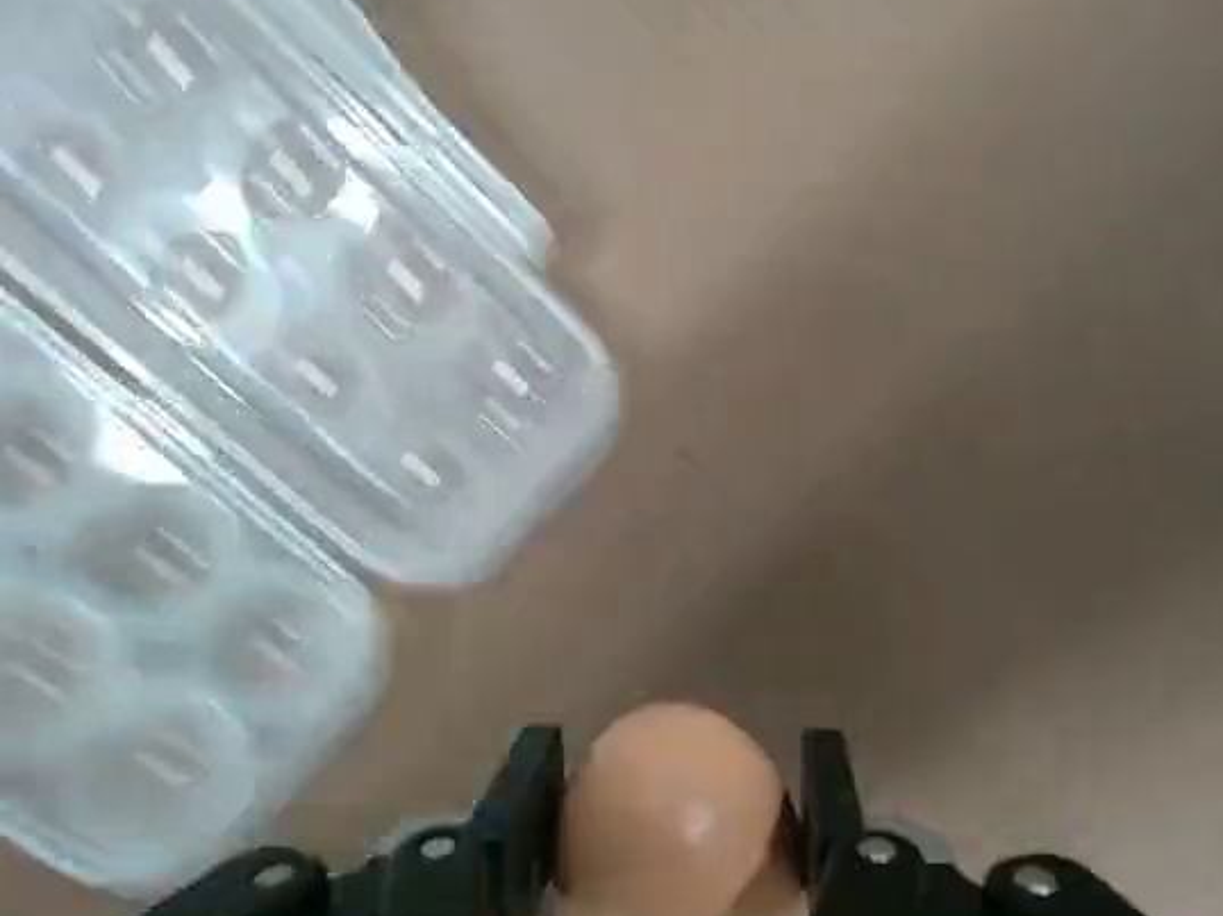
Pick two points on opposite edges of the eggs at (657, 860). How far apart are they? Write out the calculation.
Physical size ≈ 3.5 cm
Opposite edges: (560, 860), (789, 860)
Size in pixels = 789 - 560 = 229 px
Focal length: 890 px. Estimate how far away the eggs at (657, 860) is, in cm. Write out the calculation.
Distance from the camera = focal length × physical size / size in pixels = 890 × 3.5 / 229 = 13.6 cm
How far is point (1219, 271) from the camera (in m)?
0.32
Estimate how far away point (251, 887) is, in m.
0.10
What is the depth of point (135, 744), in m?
0.29
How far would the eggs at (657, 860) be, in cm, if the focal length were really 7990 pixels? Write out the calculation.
Distance from the camera = focal length × physical size / size in pixels = 7990 × 3.5 / 229 = 122.1 cm
